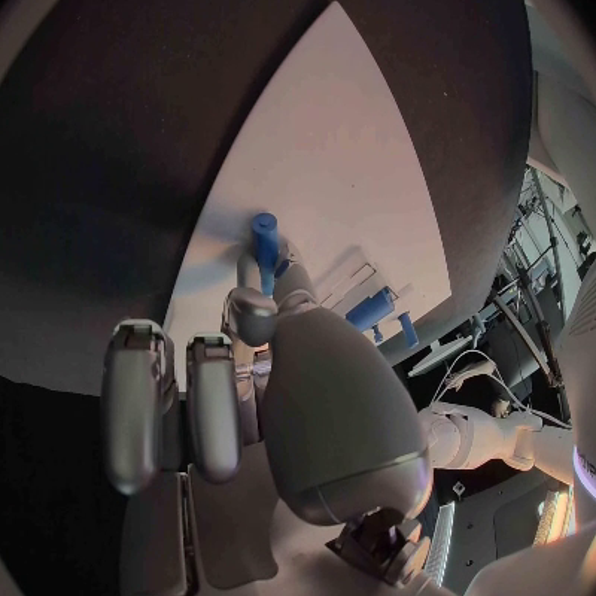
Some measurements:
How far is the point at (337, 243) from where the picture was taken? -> It's 5.5 in away.
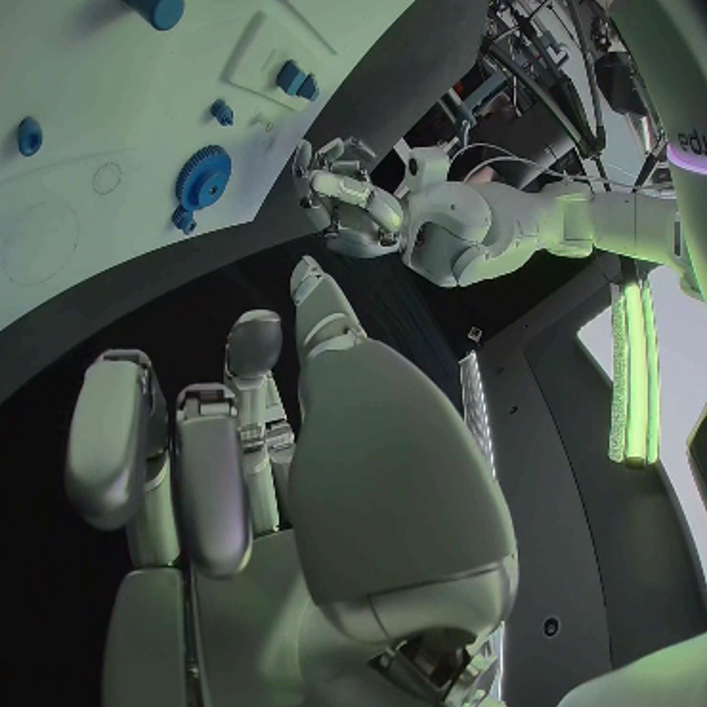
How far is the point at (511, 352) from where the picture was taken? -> It's 99.5 in away.
